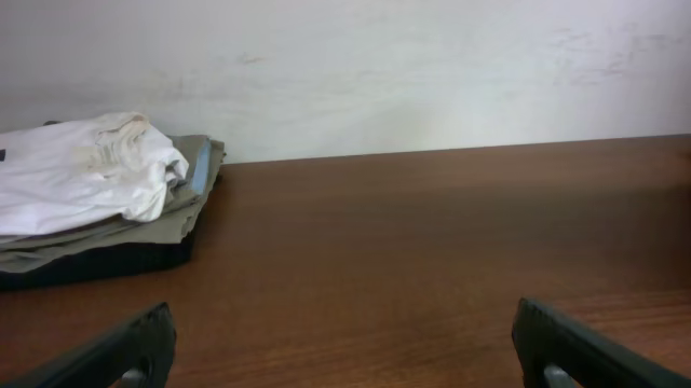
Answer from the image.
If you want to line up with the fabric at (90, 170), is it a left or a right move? From what I can see, left.
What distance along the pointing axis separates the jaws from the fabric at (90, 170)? Around 29.9 cm to go.
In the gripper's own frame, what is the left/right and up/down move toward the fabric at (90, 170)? It's 29.6 cm to the left and 7.8 cm down.
